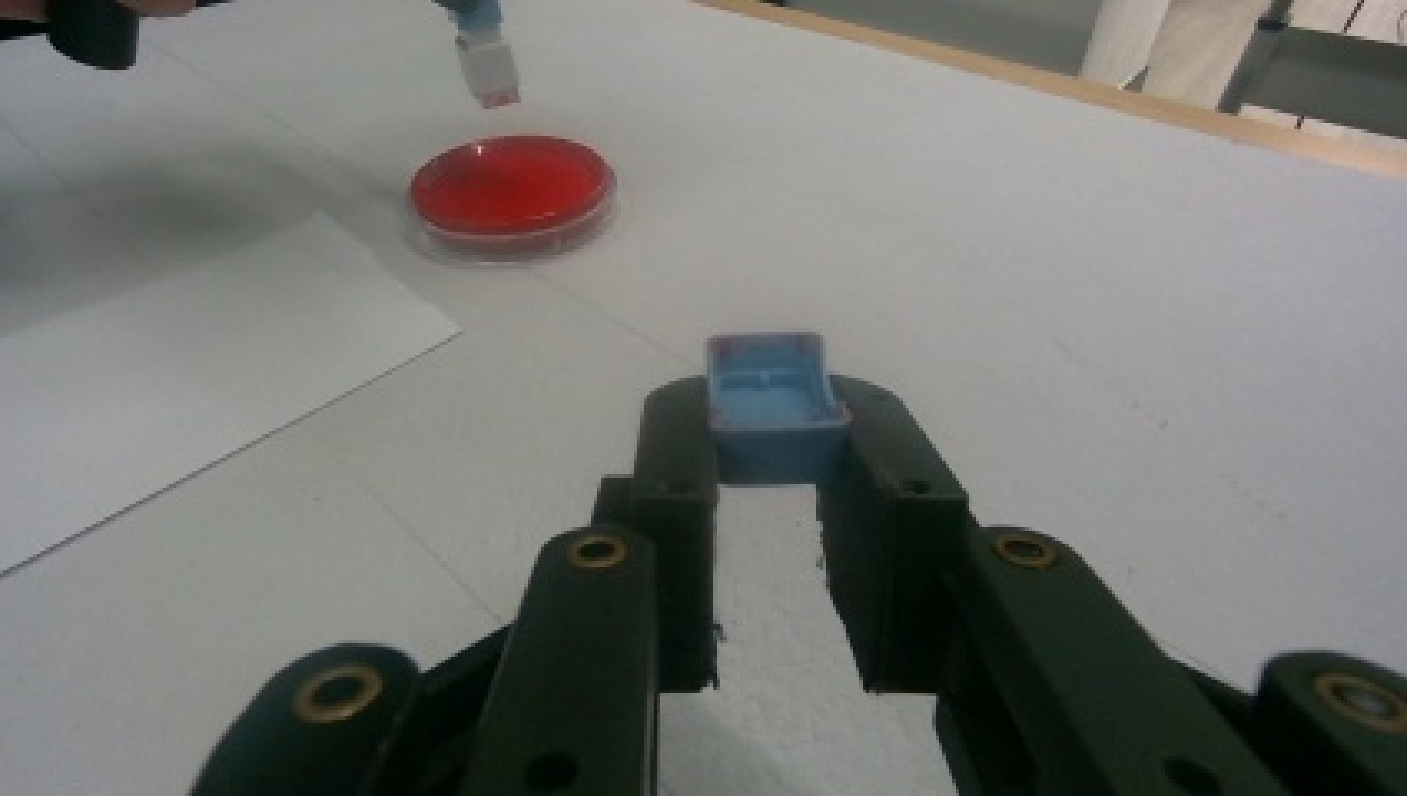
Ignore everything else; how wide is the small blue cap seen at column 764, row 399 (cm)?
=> 2 cm.
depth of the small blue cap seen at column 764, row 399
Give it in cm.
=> 10 cm.
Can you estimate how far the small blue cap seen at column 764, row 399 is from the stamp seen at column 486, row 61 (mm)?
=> 202 mm.
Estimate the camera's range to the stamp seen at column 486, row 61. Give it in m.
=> 0.25 m.
